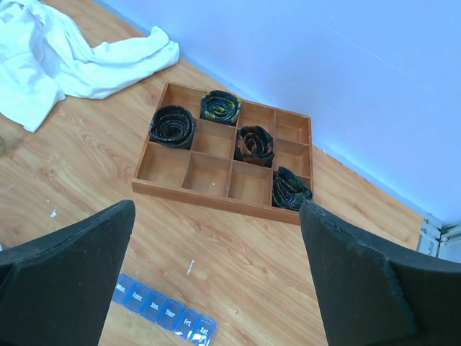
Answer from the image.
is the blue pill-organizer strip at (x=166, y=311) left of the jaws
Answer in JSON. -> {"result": true}
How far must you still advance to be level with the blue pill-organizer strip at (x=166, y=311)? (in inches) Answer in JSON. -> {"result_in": 1.2}
